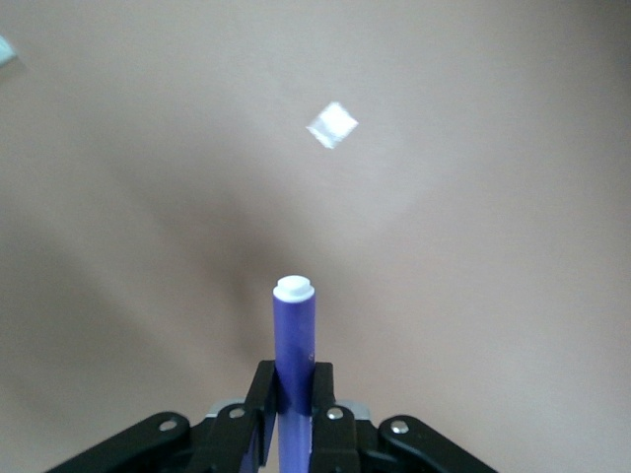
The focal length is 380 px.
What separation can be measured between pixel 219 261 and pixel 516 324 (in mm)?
269

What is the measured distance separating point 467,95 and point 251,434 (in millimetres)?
288

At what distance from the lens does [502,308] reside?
340 mm

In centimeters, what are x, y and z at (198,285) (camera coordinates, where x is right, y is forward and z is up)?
(-10.0, 32.0, -3.7)

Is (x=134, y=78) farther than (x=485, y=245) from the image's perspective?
No

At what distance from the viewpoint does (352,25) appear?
0.282 metres

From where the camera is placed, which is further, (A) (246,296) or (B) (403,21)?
(A) (246,296)

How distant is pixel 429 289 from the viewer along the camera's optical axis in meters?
0.332

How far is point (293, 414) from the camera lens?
14.9 centimetres

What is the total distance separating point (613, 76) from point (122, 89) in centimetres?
38.1

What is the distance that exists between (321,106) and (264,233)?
109mm

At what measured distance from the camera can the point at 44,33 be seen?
0.273 meters

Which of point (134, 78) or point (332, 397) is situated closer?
point (332, 397)

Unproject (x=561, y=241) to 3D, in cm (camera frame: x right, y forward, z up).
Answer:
(21.1, 32.9, -0.1)

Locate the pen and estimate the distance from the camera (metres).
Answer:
(294, 340), 0.140 metres

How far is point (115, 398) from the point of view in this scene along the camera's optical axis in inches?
13.33

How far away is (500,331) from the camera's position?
345mm

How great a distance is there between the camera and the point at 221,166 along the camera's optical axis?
0.982ft
